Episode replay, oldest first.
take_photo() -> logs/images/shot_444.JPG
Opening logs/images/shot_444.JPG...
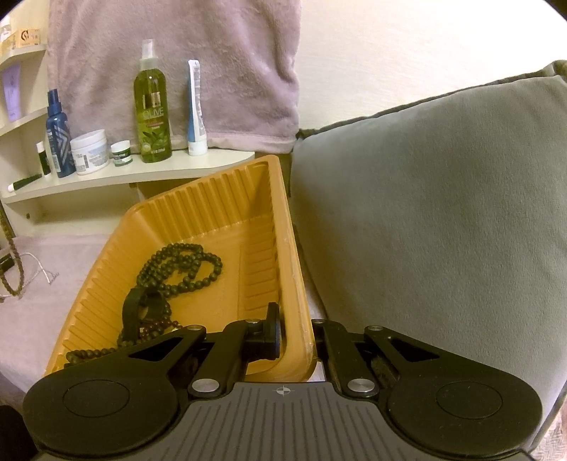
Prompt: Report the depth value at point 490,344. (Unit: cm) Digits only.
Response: 11.8

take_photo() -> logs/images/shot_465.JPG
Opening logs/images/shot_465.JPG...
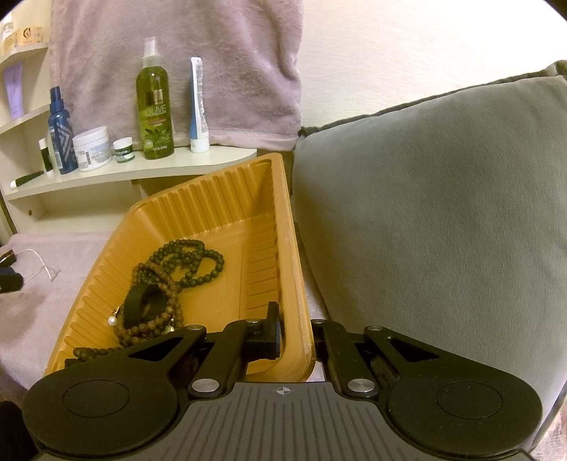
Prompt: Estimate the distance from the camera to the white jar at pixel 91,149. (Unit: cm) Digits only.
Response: 29.7

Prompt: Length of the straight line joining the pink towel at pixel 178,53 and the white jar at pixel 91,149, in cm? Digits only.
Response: 18.7

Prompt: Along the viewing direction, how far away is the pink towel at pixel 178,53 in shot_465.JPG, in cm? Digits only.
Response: 27.8

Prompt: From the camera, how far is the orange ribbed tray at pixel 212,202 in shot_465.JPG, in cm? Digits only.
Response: 31.6

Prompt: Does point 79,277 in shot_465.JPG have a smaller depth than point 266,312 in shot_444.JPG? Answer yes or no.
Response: no

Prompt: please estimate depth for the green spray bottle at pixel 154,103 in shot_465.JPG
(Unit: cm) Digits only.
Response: 28.8

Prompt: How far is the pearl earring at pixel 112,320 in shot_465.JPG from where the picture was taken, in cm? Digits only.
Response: 18.8

